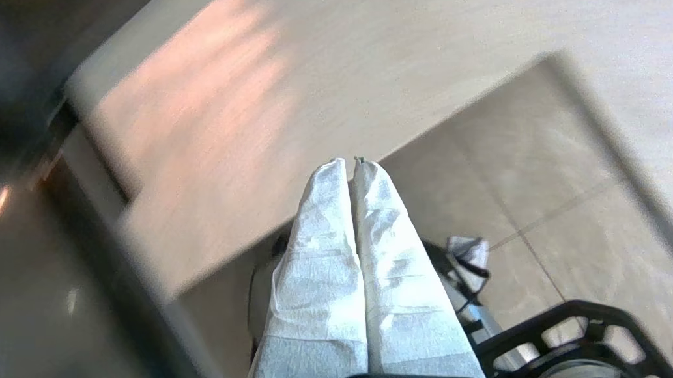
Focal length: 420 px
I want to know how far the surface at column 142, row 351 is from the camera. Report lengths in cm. 42.9 cm
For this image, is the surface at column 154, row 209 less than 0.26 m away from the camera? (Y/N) N
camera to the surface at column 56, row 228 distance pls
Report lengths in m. 0.408 m
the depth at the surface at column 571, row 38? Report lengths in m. 0.352 m
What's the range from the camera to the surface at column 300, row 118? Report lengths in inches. 14.9 in
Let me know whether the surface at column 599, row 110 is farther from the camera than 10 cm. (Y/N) Y
